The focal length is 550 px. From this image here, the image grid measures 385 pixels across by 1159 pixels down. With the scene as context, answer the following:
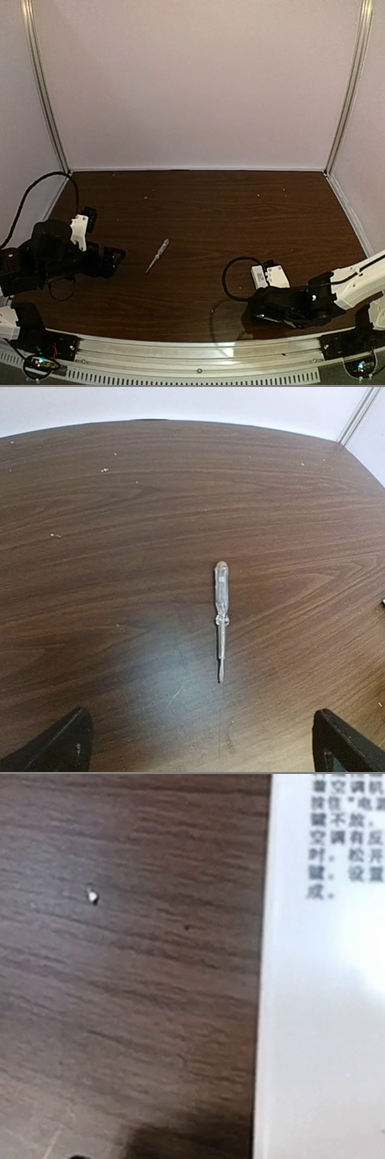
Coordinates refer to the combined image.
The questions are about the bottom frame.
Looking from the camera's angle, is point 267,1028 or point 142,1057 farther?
point 142,1057

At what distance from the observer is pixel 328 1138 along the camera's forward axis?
7.7 cm

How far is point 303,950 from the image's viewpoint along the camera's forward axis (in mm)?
82

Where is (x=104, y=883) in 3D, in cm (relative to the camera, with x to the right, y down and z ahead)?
(-1.9, -1.8, 12.0)

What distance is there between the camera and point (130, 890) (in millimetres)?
118

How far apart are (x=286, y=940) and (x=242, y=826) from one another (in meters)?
0.040

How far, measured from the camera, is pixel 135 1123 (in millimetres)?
112

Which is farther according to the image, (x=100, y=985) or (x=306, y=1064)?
(x=100, y=985)

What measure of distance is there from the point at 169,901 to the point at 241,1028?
0.030 meters

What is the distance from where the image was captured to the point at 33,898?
0.124 m

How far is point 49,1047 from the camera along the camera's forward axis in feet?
0.389

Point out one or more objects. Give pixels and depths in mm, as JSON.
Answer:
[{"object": "remote control", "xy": [351, 1000], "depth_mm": 79}]

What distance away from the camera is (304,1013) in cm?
8.0

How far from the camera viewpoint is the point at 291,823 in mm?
84

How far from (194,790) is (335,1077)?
0.231 feet

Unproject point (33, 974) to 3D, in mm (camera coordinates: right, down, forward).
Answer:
(-36, 2, 122)

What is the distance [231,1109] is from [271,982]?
36 mm
